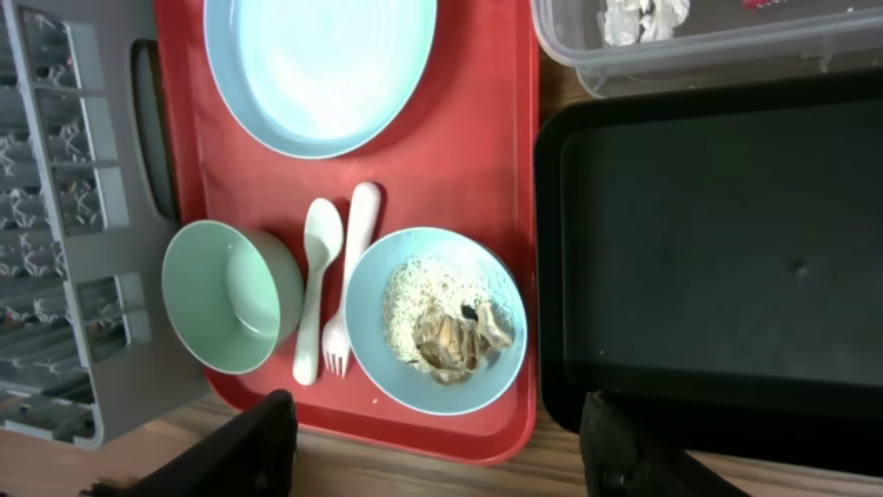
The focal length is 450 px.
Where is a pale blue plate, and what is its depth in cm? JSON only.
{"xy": [406, 384], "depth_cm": 30.3}
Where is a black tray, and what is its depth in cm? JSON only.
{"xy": [709, 187], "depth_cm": 24.5}
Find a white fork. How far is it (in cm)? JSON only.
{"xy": [366, 193], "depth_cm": 31.8}
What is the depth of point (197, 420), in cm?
44.6
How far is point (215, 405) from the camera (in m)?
0.433
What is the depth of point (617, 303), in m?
0.274
